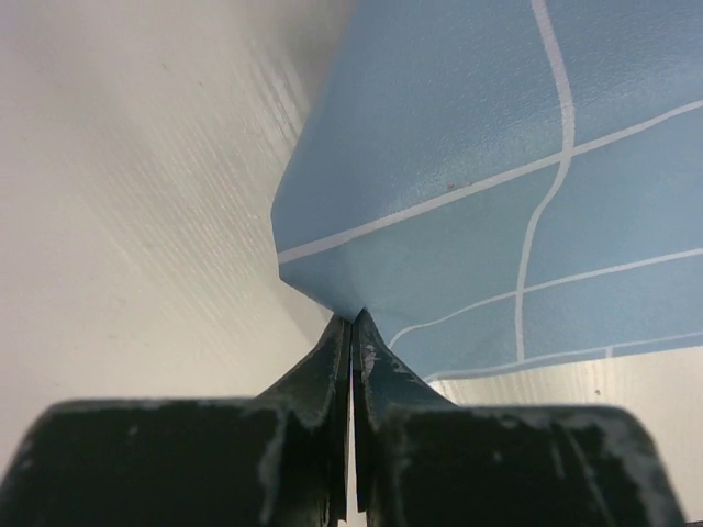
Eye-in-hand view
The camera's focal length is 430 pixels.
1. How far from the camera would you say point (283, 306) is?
7.4 inches, roughly.
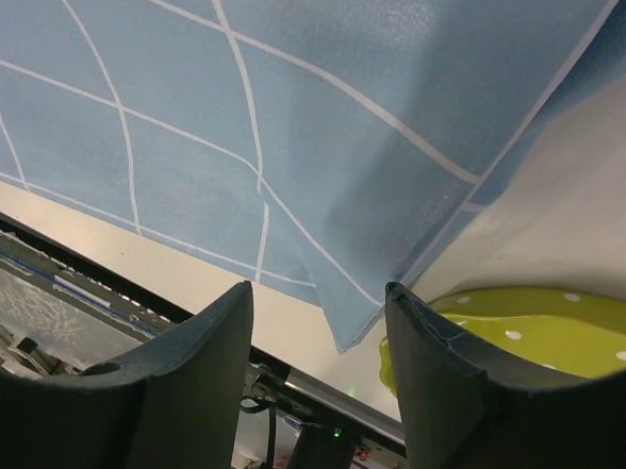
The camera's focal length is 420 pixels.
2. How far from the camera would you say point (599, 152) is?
5.2 inches, roughly.
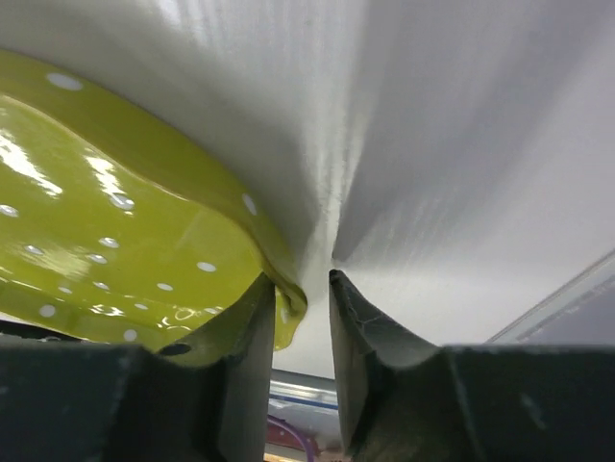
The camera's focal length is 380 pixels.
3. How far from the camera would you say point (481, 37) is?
2.9 inches, roughly.
